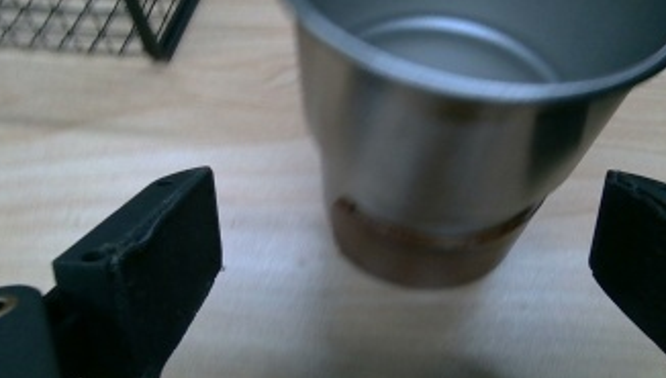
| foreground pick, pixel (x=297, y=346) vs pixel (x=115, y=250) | pixel (x=115, y=250) |
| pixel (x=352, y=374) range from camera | 4.8 inches |
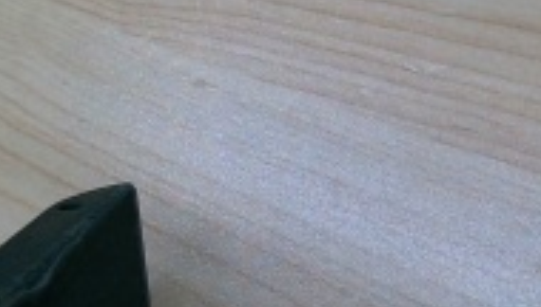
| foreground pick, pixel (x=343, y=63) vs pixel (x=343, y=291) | pixel (x=343, y=291) |
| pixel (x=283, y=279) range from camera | 4.1 inches |
